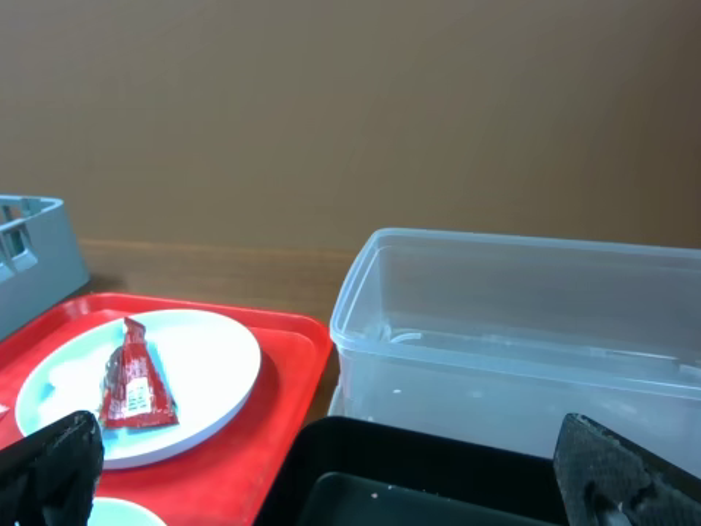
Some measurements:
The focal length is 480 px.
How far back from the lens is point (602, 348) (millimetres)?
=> 422 millimetres
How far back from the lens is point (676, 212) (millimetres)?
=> 558 millimetres
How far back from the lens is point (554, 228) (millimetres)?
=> 588 millimetres
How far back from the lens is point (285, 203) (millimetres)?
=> 621 millimetres
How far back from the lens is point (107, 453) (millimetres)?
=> 308 millimetres
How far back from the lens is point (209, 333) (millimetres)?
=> 434 millimetres
